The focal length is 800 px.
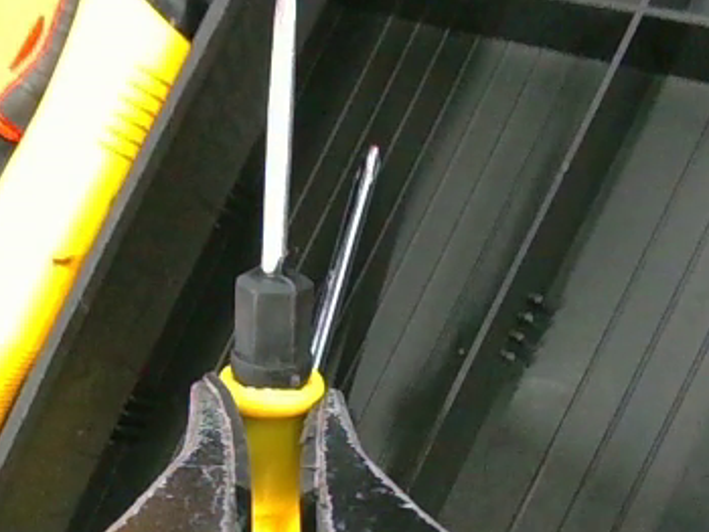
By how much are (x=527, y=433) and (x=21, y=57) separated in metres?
0.146

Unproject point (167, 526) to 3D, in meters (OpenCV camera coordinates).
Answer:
(-0.020, 0.028, 0.083)

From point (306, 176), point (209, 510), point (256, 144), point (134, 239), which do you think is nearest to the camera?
point (209, 510)

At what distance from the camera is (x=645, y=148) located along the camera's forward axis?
0.624 ft

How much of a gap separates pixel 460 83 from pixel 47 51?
10.5cm

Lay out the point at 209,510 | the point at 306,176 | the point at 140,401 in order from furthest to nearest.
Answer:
1. the point at 306,176
2. the point at 140,401
3. the point at 209,510

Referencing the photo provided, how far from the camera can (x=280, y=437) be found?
0.393 ft

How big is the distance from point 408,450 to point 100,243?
90 mm

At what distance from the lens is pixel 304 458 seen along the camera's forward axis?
11.0 cm

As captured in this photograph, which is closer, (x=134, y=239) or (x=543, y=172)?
(x=134, y=239)

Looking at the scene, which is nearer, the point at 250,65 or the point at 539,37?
the point at 250,65

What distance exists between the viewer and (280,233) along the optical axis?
0.134 m

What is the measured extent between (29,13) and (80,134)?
0.044 meters

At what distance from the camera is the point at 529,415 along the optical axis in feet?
0.597

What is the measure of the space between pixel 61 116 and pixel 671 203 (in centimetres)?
13.6

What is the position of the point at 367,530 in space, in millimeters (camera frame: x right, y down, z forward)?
(1, 28, 83)

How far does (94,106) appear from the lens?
164 millimetres

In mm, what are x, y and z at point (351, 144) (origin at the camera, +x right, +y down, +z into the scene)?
(-1, -33, 223)

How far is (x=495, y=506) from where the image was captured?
179 mm

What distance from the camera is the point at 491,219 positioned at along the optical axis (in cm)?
20.1

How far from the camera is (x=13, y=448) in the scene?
0.461 ft

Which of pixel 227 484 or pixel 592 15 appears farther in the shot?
pixel 592 15

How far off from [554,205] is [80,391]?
10.5cm
